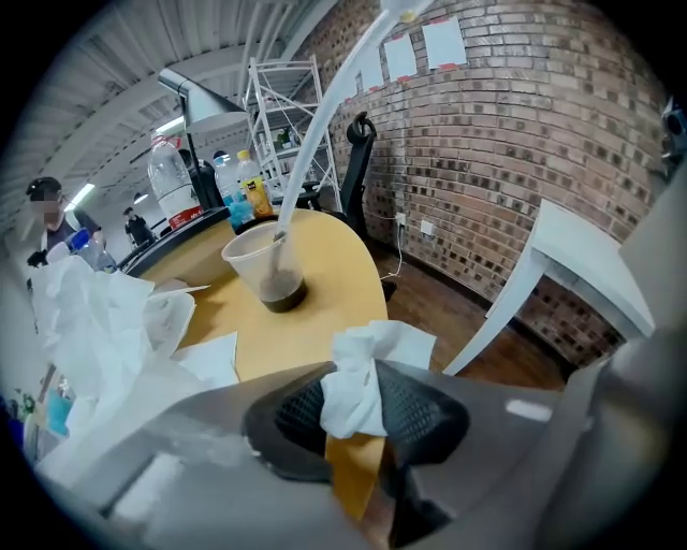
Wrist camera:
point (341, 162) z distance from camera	1.445 meters
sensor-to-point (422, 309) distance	1.006 meters
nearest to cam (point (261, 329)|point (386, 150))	Point (261, 329)
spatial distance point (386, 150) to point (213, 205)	1.166 meters
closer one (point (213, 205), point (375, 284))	Point (375, 284)
